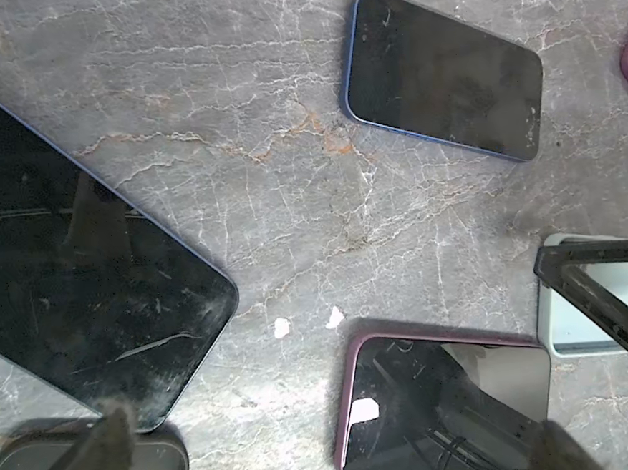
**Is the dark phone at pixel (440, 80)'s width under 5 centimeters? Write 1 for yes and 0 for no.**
0

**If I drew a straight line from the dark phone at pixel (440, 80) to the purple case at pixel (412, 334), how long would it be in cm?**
13.6

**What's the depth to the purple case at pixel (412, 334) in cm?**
26.1

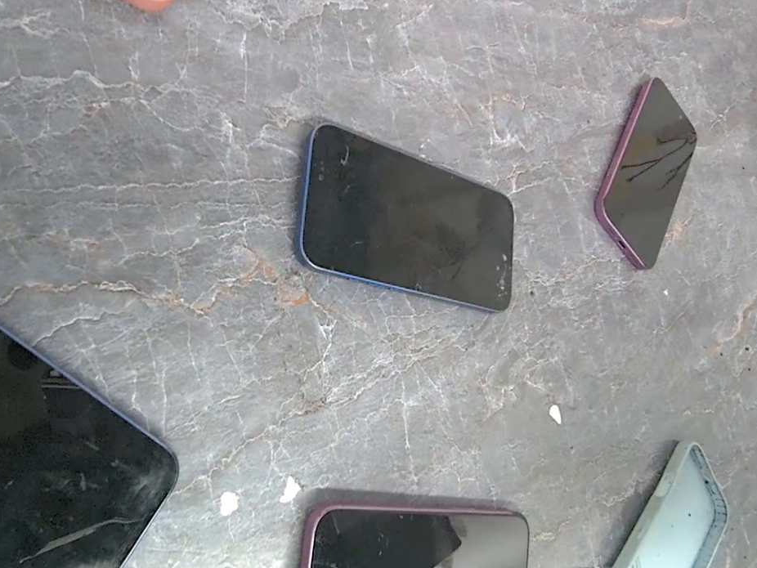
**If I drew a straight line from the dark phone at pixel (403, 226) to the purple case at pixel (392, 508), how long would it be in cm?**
13.6

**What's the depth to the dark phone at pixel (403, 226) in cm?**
29.5

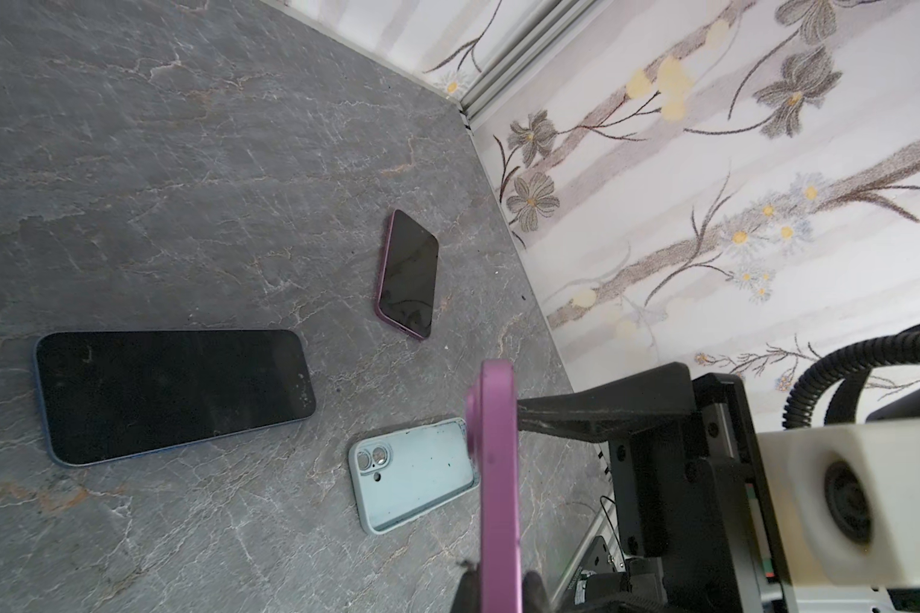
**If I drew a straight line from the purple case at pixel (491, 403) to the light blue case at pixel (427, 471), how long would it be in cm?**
34.0

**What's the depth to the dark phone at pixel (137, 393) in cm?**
23.8

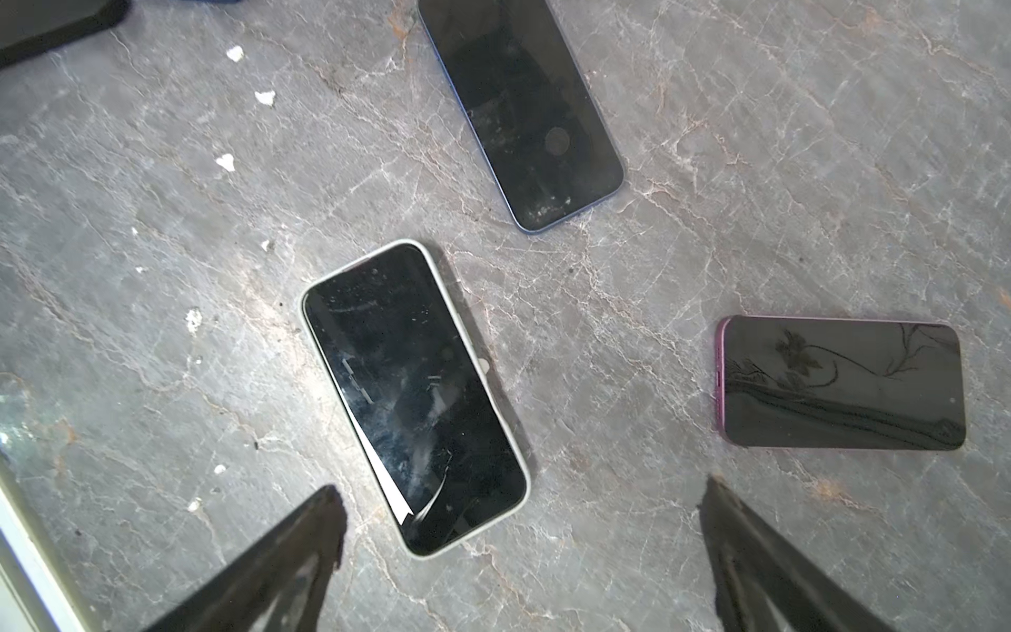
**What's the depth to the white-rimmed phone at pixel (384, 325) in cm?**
19.2

